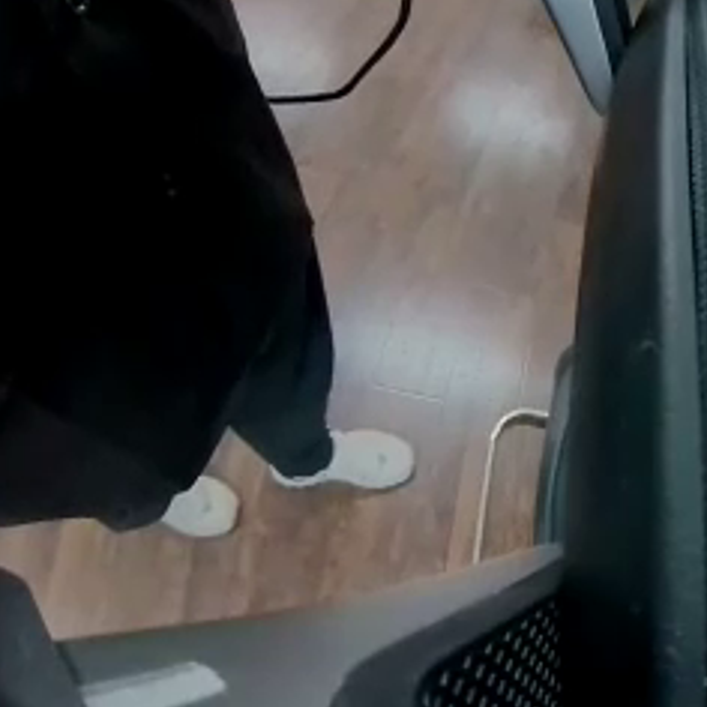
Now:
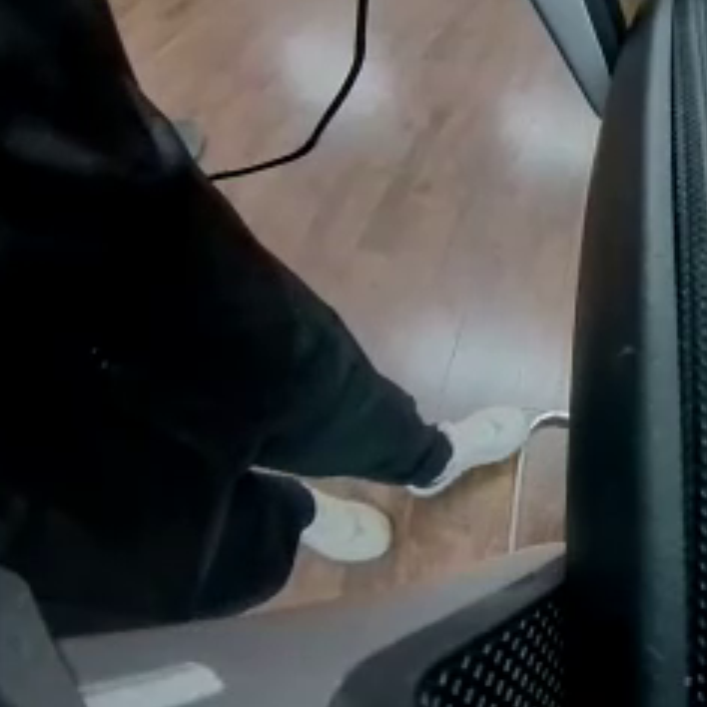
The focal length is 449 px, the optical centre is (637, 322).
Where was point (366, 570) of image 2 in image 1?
[212, 548]
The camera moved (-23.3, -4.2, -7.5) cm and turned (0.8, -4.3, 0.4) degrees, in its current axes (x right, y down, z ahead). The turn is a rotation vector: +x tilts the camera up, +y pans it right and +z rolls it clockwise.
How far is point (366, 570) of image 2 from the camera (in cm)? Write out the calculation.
In image 1: (212, 548)
Lens distortion: too large to triangulate
Depth ≈ 77.0 cm
